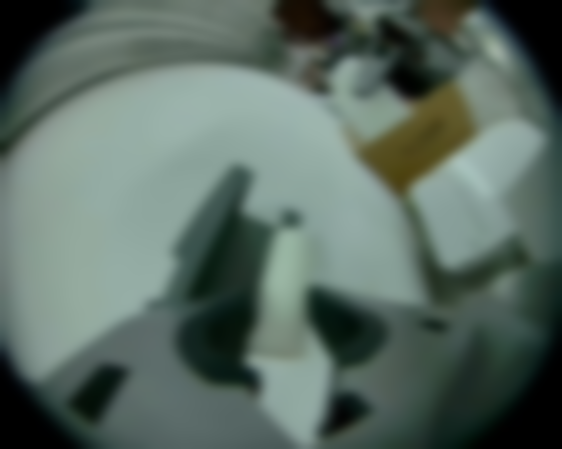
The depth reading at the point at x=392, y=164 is 70.2 cm.
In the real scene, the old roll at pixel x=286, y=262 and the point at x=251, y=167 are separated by 23.4 cm, point to point.
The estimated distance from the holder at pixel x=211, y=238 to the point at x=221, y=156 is 23.0 cm.
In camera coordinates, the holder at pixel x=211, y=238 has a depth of 8.4 cm.
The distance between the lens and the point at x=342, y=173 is 47.6 cm.
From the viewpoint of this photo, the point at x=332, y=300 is 6.6 cm away.
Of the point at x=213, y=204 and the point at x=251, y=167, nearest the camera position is the point at x=213, y=204.
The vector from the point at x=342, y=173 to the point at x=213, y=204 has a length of 51.2 cm.
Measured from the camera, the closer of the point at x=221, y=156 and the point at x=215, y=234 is the point at x=215, y=234.
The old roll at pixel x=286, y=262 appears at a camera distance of 10.1 cm.
